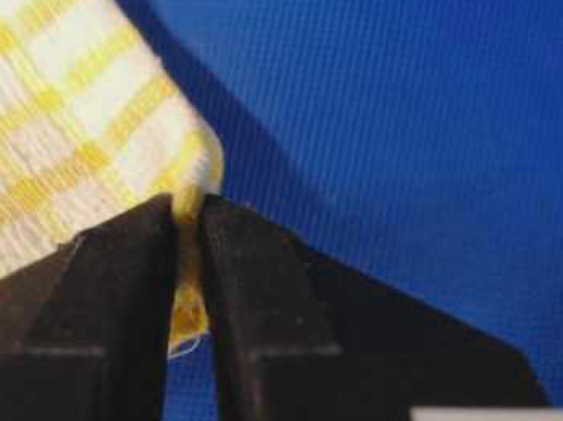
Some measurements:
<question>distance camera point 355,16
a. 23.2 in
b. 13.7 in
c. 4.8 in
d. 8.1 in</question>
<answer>d.</answer>
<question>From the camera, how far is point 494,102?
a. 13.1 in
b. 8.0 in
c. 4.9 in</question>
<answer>b.</answer>
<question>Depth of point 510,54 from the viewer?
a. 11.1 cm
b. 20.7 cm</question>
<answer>b.</answer>
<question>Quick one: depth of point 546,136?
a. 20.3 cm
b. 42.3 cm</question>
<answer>a.</answer>
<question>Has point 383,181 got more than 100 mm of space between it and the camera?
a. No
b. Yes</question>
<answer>b.</answer>
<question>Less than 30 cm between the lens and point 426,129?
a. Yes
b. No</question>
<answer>a.</answer>
